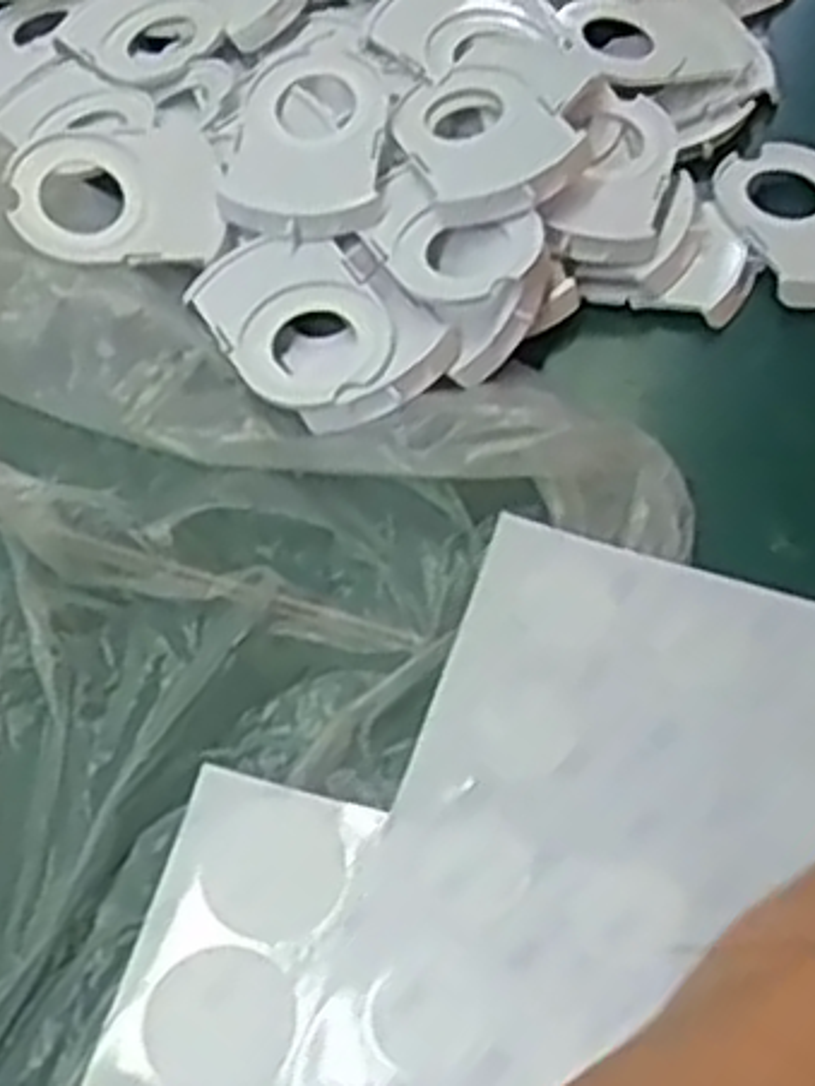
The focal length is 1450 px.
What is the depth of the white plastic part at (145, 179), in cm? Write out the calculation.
Endpoints: (9, 212), (218, 200)
Real span: about 7.5 cm
Span in the image = sqrt((218 - 9)^2 + (212 - 200)^2) = 209 px
Depth = focal length * real span / span in the image = 1450 * 7.5 / 209 = 52.0 cm
